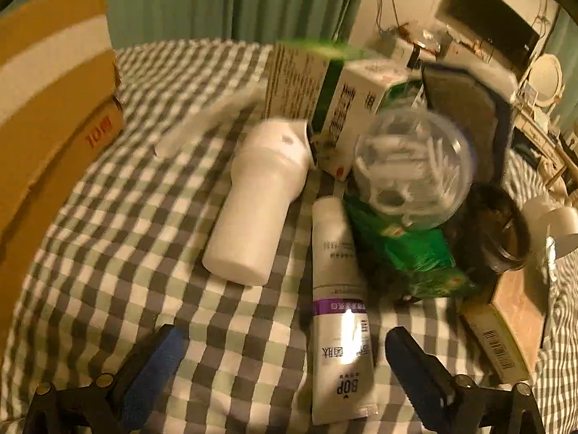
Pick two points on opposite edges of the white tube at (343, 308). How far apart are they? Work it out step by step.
Physical size ≈ 2.5 cm
Endpoints: (312, 310), (366, 308)
Size in the image = √((366 - 312)² + (310 - 308)²) = 54 px
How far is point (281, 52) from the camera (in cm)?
10.7
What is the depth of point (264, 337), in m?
0.113
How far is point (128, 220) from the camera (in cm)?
13.2
